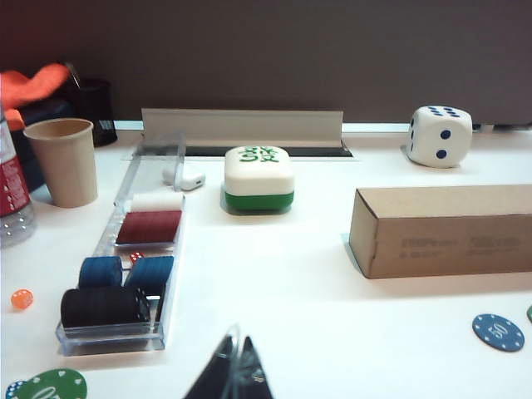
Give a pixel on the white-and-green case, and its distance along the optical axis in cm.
(258, 178), 44.2 cm
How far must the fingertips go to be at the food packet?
I can't find the food packet in this picture.
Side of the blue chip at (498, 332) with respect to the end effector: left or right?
The answer is right.
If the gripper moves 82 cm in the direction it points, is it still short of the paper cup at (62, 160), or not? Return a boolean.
False
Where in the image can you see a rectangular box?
(448, 229)
